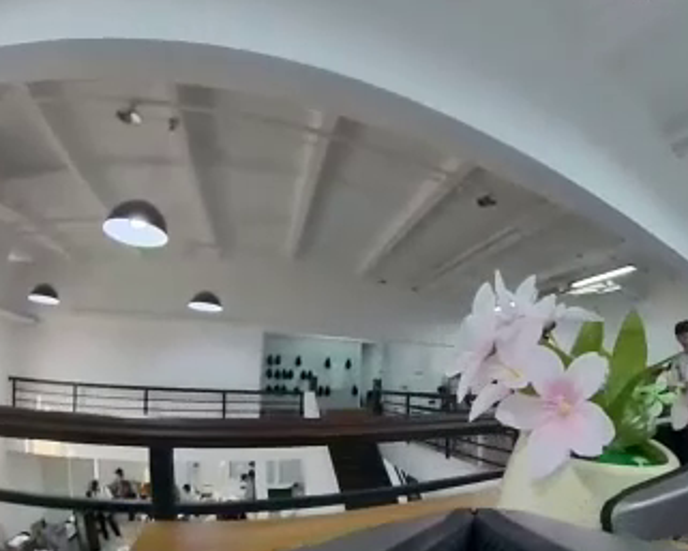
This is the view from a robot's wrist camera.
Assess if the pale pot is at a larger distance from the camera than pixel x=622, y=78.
No
